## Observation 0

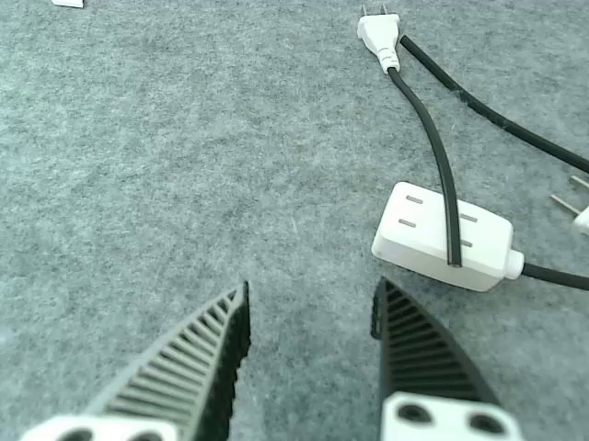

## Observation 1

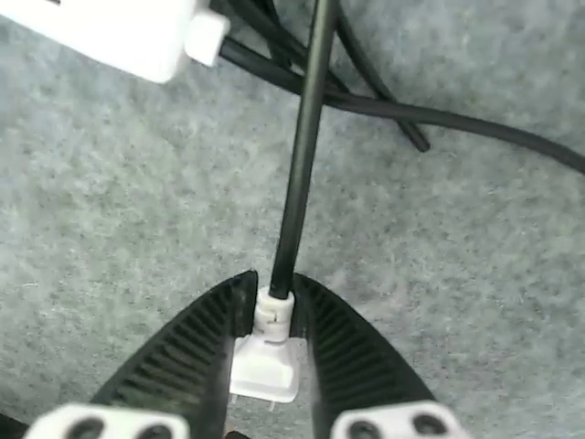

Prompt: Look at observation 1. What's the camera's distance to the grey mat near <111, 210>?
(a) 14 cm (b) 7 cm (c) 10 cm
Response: a

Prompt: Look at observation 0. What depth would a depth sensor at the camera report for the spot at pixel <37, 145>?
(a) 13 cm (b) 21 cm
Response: b

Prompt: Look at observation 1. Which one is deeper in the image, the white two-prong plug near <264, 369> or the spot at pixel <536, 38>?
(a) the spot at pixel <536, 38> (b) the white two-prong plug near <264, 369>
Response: b

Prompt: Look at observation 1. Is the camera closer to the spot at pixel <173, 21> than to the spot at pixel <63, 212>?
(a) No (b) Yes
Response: b

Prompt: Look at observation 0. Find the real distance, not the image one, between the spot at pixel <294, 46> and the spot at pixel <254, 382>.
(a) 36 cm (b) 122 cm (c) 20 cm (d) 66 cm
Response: c

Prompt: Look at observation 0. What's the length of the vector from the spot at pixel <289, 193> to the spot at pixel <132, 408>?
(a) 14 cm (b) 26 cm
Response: a

